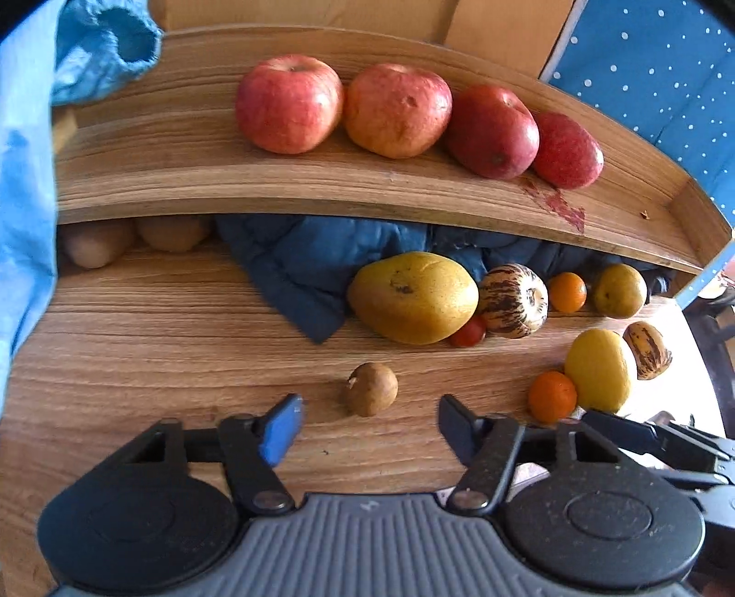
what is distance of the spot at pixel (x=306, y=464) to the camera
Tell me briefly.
I'd estimate 16.2cm.
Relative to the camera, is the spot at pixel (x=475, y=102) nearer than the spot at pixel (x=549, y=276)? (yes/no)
Yes
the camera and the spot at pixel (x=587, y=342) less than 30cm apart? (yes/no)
Yes
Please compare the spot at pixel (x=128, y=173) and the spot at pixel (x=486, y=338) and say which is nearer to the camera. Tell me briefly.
The spot at pixel (x=128, y=173).
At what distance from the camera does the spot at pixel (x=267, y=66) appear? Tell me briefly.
14.1cm, roughly.
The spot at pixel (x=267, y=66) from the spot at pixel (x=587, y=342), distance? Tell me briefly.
About 25.6cm, straight-line.
